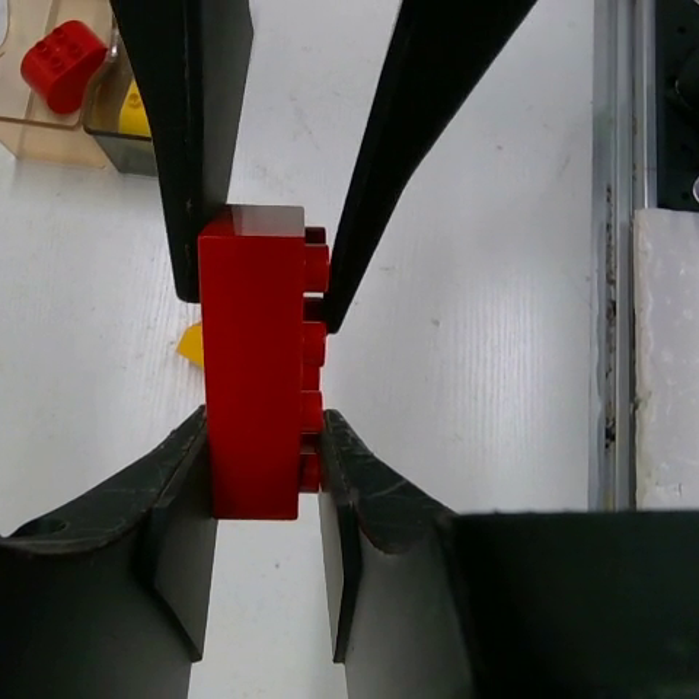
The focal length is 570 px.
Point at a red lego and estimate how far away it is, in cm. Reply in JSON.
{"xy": [60, 66], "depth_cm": 39.8}
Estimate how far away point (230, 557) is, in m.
0.393
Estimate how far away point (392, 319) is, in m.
0.420
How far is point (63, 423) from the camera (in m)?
0.405
